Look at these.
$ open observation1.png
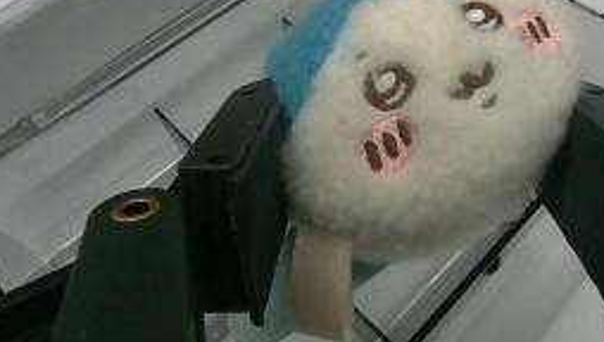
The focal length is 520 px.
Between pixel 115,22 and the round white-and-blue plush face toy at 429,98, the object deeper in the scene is pixel 115,22.
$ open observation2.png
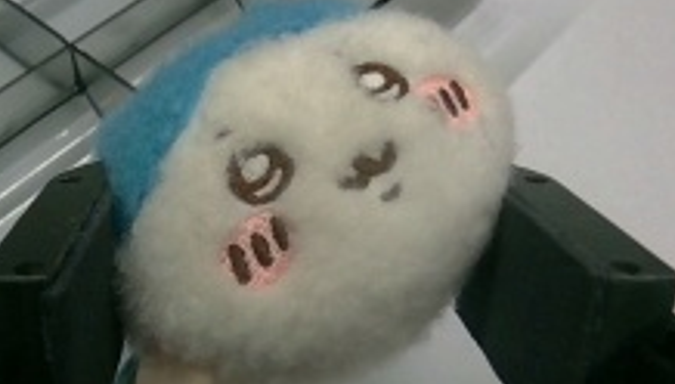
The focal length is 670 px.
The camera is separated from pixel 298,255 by 2.9 inches.
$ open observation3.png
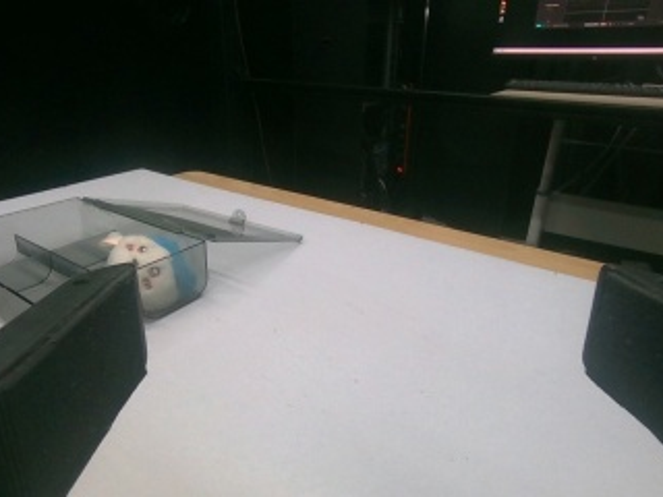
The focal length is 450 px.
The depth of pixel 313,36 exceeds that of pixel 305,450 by 51.6 inches.
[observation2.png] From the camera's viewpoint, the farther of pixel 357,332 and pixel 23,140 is pixel 23,140.
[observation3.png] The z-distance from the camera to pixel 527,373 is 10.8 inches.
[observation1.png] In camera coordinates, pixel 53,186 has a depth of 7.5 inches.
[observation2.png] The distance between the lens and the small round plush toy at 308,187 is 2.9 inches.
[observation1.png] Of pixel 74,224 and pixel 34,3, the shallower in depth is pixel 74,224.
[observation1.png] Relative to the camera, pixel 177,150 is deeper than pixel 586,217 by 4.9 inches.
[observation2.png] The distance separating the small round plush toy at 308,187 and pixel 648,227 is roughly 5.4 inches.
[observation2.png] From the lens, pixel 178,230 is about 3.0 inches away.
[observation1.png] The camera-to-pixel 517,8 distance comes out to 2.9 inches.
